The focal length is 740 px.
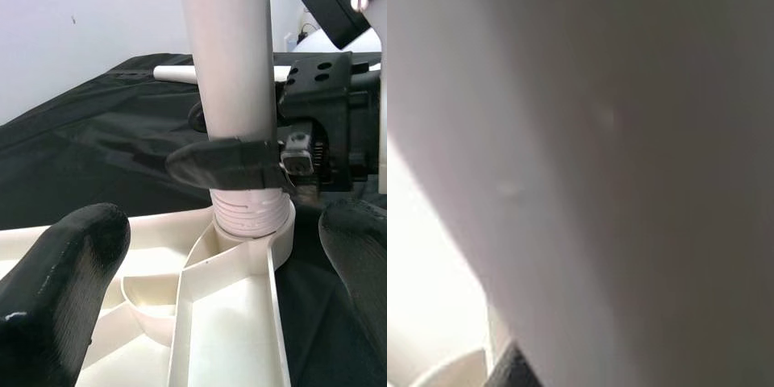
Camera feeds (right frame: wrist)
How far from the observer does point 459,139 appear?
0.183ft

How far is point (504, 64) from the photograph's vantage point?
0.049 metres

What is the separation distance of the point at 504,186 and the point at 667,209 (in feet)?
0.041

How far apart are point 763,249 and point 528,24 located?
0.074 feet

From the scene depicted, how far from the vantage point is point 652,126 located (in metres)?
0.048

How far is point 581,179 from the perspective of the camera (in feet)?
0.172

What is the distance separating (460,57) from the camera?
51 mm

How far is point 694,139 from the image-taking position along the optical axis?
4.8cm

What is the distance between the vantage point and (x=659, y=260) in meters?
0.054

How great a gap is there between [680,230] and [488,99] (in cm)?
1.6

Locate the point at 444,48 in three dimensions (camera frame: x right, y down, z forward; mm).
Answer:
(-9, -10, 51)

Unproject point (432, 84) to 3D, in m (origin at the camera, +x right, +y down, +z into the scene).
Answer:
(-0.010, -0.008, 0.054)

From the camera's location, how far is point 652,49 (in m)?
0.045

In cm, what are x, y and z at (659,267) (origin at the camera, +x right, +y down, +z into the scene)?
(0.6, 0.5, 5.5)

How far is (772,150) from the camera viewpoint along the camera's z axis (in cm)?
4.8
